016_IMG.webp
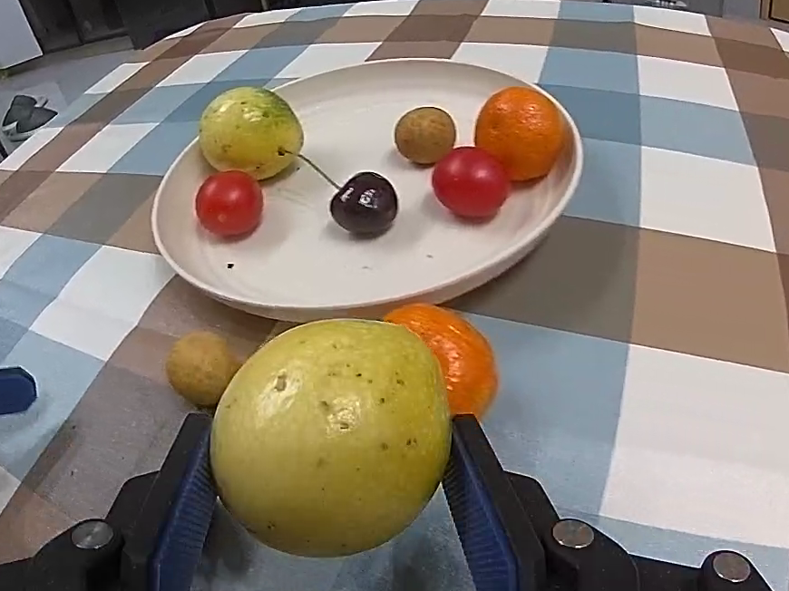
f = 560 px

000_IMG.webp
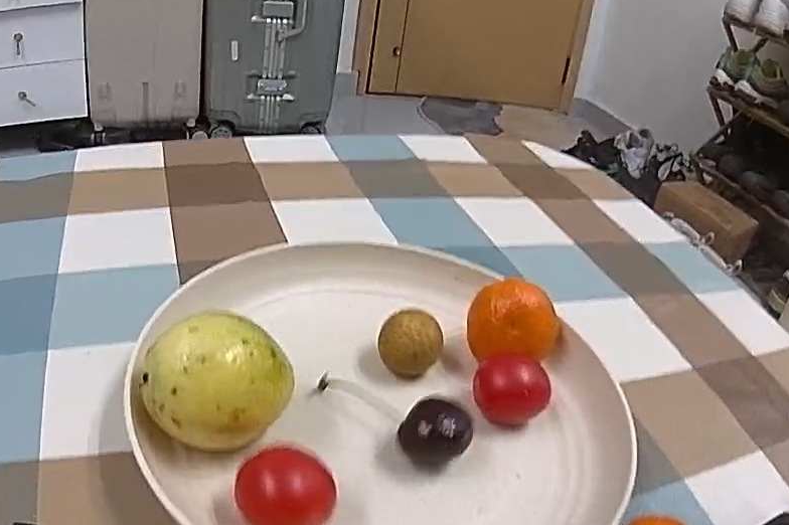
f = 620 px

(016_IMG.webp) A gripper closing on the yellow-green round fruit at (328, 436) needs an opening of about 4.6 centimetres.
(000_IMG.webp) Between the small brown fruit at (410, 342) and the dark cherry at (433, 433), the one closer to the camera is the dark cherry.
